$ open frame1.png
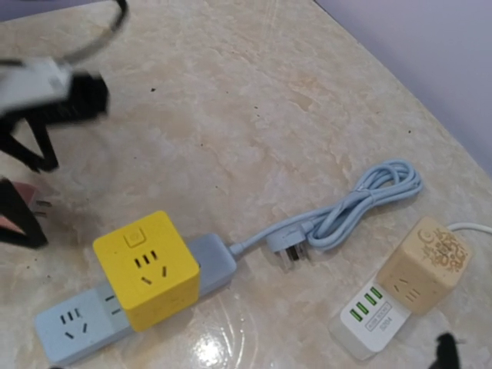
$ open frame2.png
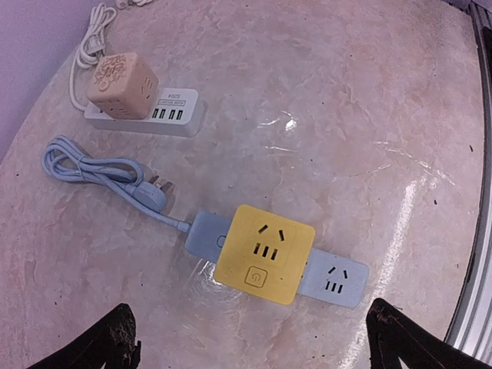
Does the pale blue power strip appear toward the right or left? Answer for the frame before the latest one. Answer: left
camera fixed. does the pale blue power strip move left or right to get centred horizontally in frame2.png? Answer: left
